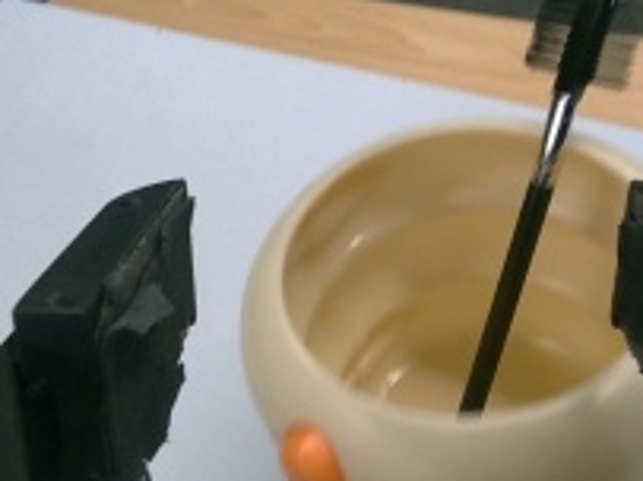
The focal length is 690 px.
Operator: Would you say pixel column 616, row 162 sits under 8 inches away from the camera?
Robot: Yep
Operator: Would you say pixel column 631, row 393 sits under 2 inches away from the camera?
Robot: Nope
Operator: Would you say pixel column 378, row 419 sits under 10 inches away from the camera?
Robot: Yep
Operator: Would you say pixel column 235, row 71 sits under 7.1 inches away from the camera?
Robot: Nope
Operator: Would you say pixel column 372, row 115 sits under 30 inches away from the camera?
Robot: Yep
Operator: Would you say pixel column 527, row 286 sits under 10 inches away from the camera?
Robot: Yep
